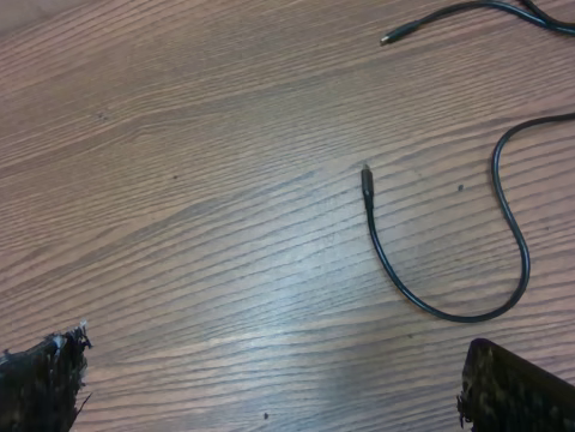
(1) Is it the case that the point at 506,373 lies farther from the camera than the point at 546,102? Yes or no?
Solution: no
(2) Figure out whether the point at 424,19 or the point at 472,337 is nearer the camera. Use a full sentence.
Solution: Depth-wise, of the point at 472,337 and the point at 424,19, the nearer is the point at 472,337.
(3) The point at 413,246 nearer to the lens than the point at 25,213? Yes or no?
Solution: yes
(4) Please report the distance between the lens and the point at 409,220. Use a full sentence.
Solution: Relative to the camera, the point at 409,220 sits at a depth of 0.326 m.
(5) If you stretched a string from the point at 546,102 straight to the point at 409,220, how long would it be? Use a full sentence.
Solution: A string stretched from the point at 546,102 to the point at 409,220 would measure 0.154 m.
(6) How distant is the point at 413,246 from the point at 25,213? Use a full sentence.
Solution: A straight line from the point at 25,213 to the point at 413,246 would be 0.368 m long.
